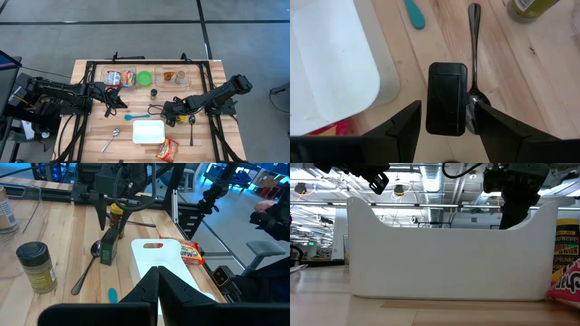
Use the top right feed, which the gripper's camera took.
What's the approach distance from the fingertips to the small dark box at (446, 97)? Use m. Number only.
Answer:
0.006
